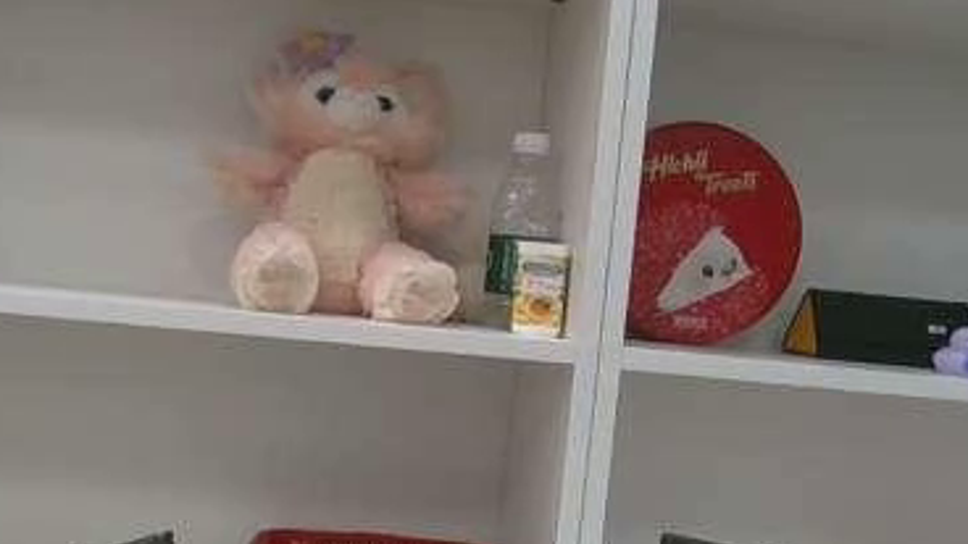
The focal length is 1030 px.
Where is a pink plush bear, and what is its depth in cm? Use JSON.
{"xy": [356, 124], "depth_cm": 94.0}
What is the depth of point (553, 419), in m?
0.893
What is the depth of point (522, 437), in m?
1.008
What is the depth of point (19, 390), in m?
1.045
